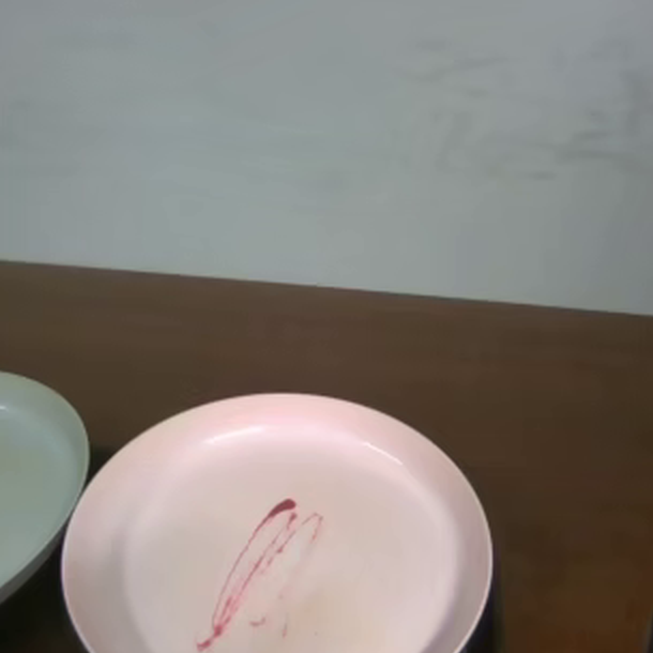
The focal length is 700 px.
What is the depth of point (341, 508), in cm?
34.9
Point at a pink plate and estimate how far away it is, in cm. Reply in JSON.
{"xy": [275, 559], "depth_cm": 32.4}
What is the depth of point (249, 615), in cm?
29.8
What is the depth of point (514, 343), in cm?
56.0
